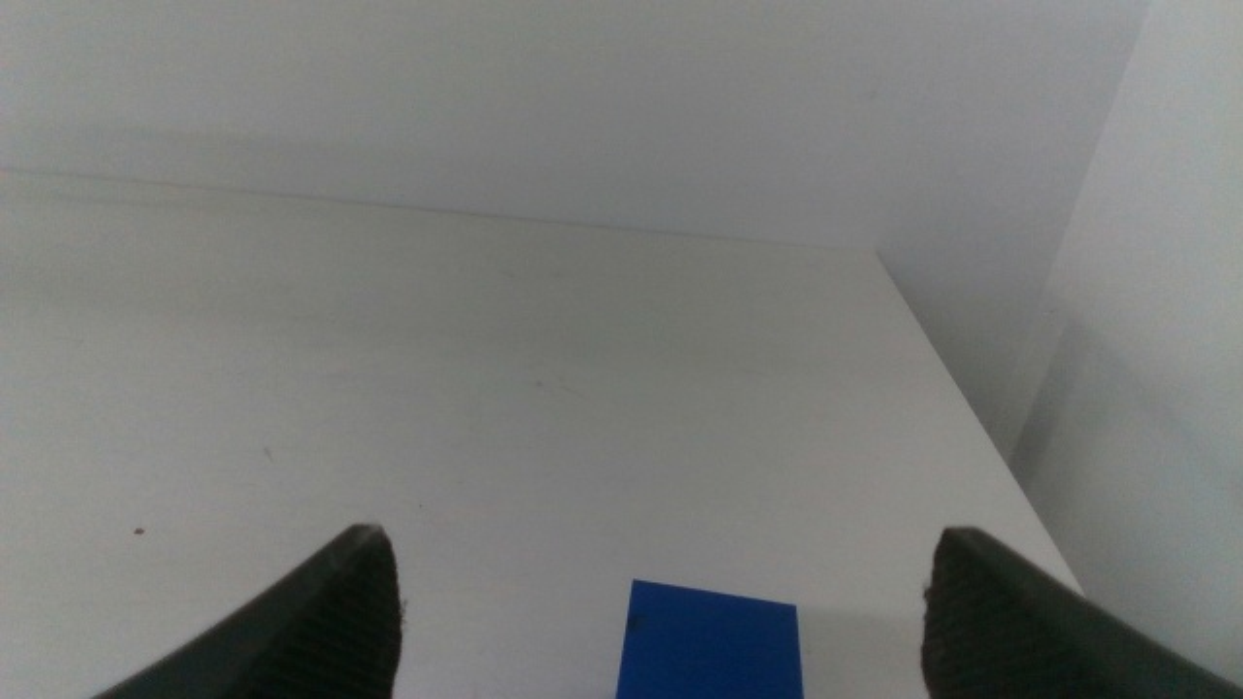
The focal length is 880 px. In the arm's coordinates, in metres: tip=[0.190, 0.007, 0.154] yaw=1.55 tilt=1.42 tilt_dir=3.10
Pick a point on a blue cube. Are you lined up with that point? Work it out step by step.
Blue cube: at (713, 637)
Where the gripper would land if lowered straight down: below the image
Error right in the image ≈ 0.033 m
Error up in the image ≈ 0.093 m
Image right, in the arm's axes = (cos(yaw), sin(yaw)) = (cos(1.55), sin(1.55)) = (0.021, 1.000)
Image up, in the arm's axes = (-sin(yaw), cos(yaw)) = (-1.000, 0.021)
Move = error right × image right + error up × image up = 0.033 × (0.021, 1.000) + 0.093 × (-1.000, 0.021) = (-0.092, 0.035) m
Target = tip + move = (0.190, 0.007) + (-0.092, 0.035) = (0.098, 0.042) m
Length of the move = √((-0.092)² + 0.035²) = 0.098 m
Lined up (within 0.02 m)? 0.098 ≥ 0.02, so no
